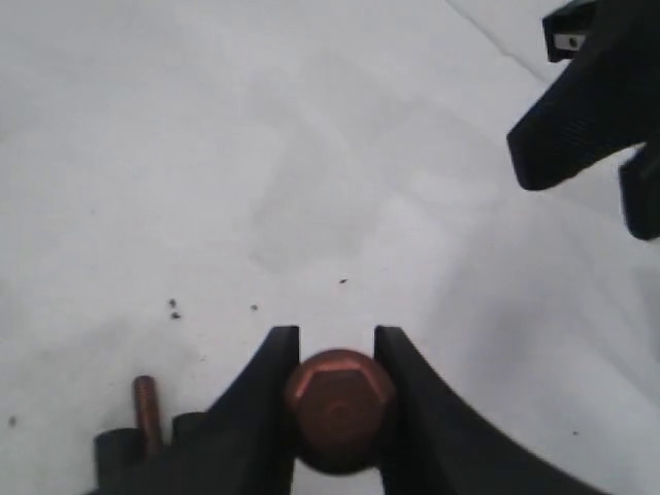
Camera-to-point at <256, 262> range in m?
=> 0.296
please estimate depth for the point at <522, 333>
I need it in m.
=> 0.347
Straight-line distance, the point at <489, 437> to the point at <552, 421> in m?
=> 0.280
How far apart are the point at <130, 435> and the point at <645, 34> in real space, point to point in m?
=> 0.239
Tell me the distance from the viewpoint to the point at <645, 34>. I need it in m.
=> 0.163
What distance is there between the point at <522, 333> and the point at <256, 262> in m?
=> 0.188
